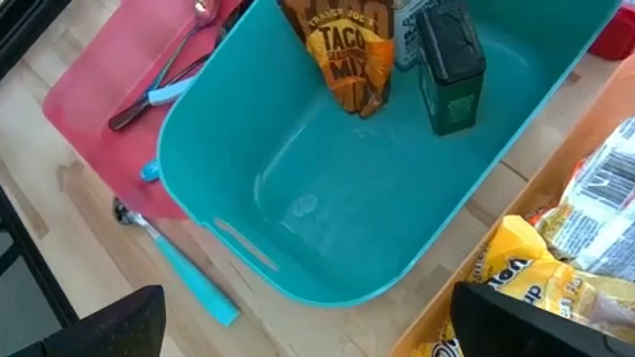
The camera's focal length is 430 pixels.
Input: If this photo were printed on thin paper and viewed from the back against a light, which side would the orange tray at (572,149) be on, left or right?
Output: Left.
Input: Turning the photo upside down by spinning it 180 degrees, on which side would the dark green box at (448,59) appear, left or right?
Output: Left.
Input: Measuring x from the photo's centre, increasing to the right, is the dark green box at (448,59)'s horizontal error positive or negative?
Output: Positive.
